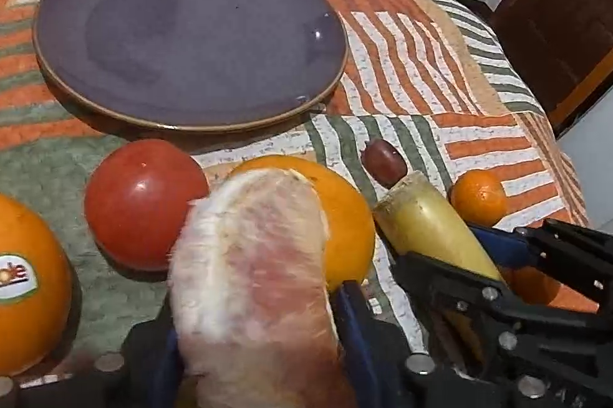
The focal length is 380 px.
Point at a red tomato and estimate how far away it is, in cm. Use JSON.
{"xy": [143, 189], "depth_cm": 12.0}
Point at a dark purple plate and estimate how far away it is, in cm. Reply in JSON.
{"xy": [167, 32], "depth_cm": 21.3}
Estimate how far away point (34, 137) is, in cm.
15.8
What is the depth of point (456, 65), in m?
0.30
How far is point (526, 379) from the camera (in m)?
0.07
